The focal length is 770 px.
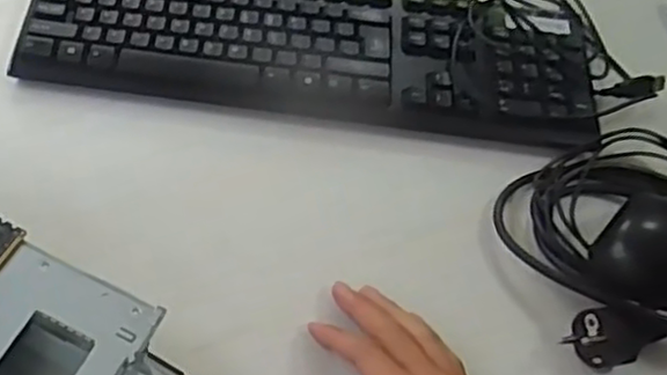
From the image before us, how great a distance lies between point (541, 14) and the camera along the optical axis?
0.69 m

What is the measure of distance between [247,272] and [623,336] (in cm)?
23.9

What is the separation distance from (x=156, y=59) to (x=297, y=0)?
0.13 m

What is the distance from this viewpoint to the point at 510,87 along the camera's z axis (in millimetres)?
615

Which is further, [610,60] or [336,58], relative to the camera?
[610,60]

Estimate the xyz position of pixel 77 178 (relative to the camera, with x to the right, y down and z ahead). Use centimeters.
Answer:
(-18.8, -0.7, 54.2)

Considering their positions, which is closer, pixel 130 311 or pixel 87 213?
pixel 130 311

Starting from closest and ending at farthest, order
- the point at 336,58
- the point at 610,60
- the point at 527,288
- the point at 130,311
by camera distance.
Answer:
the point at 130,311
the point at 527,288
the point at 336,58
the point at 610,60

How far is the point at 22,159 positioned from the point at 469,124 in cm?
33.5

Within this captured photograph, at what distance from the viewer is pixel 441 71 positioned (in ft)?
2.02

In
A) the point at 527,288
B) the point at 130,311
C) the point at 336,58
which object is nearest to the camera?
the point at 130,311

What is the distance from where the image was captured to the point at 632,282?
1.741 feet

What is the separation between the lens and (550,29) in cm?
67.5

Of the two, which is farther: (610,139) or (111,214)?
(610,139)

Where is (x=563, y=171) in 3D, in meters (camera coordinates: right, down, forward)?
(0.162, -0.011, 0.593)

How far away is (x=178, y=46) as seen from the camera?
58.4 cm

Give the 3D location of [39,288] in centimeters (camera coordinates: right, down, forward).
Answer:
(-16.7, 5.8, 41.7)

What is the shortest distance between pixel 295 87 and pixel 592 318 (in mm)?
254

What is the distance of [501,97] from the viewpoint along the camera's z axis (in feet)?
1.99

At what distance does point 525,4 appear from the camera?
691mm

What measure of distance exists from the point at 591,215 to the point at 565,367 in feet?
0.35

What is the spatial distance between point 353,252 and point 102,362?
0.653 ft

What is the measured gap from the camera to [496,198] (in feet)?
1.89
